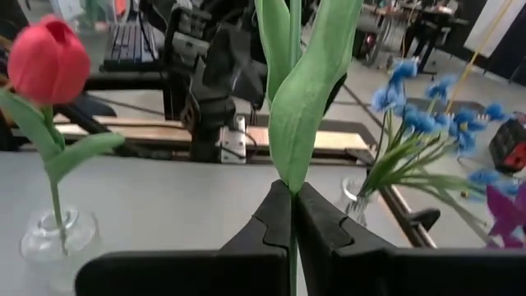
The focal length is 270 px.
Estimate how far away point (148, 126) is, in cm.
62.7
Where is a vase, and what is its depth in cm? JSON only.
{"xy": [55, 256], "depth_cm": 28.6}
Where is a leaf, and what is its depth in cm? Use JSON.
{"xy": [28, 117], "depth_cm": 16.1}
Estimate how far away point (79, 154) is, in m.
0.19
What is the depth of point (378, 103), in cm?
27.5
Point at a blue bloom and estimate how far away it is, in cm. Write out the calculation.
Position in the image: (494, 111)
Edges: (489, 106), (503, 120)
Size in the image = √((503 - 489)² + (120 - 106)²) = 20 px
True size ≈ 2.1 cm
Depth = focal length · true size / size in the image = 270 · 2.1 / 20 = 28.4 cm
